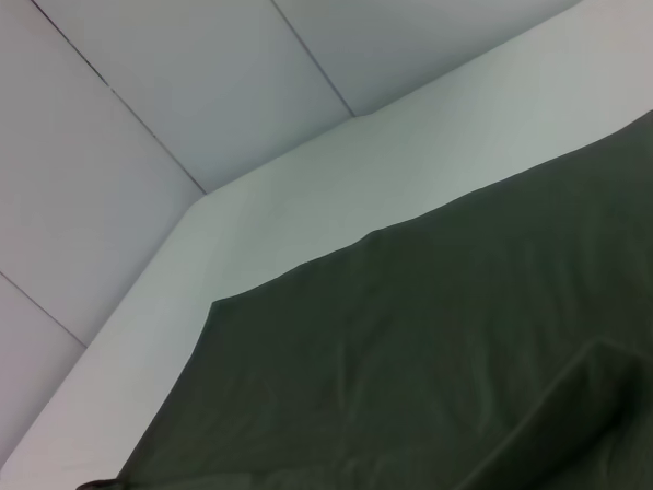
Report the depth value at the point at (508, 482). Tell me briefly. Answer: The point at (508, 482) lies at roughly 34 centimetres from the camera.
Report the depth value at the point at (86, 225). Tell me briefly. Answer: The point at (86, 225) lies at roughly 107 centimetres from the camera.
Report the depth value at the point at (405, 71). Tell me briefly. Answer: The point at (405, 71) lies at roughly 92 centimetres from the camera.
Report the depth value at the point at (515, 304). Tell me briefly. Answer: The point at (515, 304) lies at roughly 46 centimetres from the camera.
Report the depth value at the point at (198, 4). Tell me briefly. Answer: The point at (198, 4) lies at roughly 97 centimetres from the camera.
Report the depth value at the point at (626, 116). Tell me briefly. Answer: The point at (626, 116) lies at roughly 56 centimetres from the camera.
